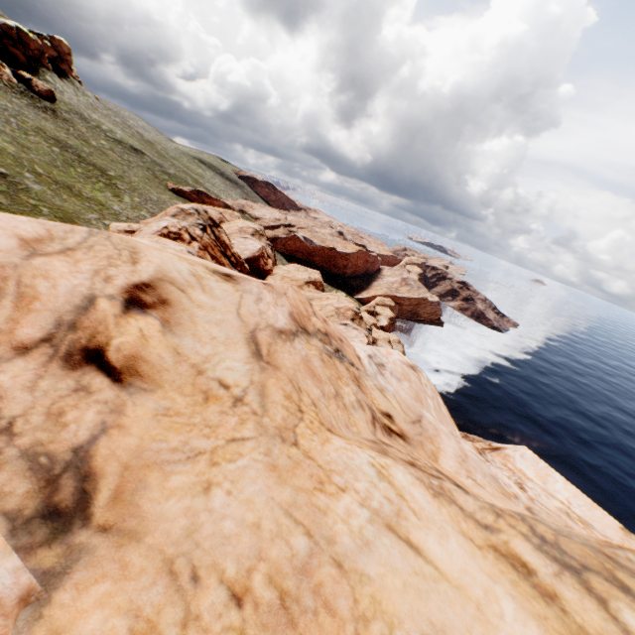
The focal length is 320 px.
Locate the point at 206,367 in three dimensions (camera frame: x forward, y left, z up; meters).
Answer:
(5.69, 1.98, -0.90)

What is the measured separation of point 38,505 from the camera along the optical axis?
9.80 feet

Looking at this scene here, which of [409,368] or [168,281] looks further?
[409,368]

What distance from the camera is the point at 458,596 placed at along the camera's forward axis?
429 cm

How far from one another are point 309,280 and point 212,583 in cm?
5985

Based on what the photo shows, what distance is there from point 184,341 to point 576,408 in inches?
3499

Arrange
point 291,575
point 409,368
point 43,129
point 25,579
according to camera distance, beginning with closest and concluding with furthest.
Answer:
point 25,579 → point 291,575 → point 409,368 → point 43,129

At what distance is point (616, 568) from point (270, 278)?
53493 millimetres

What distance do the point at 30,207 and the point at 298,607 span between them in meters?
42.7

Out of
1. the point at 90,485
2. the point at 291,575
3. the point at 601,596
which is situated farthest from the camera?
the point at 601,596

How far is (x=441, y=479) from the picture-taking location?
6707mm

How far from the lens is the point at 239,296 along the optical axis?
7.79 m

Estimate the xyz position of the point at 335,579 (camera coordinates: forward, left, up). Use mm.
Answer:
(3775, -218, -3121)

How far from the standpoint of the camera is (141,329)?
5.43 metres

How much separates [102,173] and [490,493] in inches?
2500

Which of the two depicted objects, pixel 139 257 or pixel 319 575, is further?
pixel 139 257

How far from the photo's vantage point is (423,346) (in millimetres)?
71875

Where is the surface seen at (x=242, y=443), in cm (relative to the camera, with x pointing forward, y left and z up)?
(493, 116, -195)

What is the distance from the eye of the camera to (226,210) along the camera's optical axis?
6919 cm

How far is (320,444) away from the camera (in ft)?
19.1

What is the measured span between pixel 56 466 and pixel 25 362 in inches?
61.4

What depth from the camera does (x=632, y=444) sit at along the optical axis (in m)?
62.8

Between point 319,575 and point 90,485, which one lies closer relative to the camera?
point 90,485
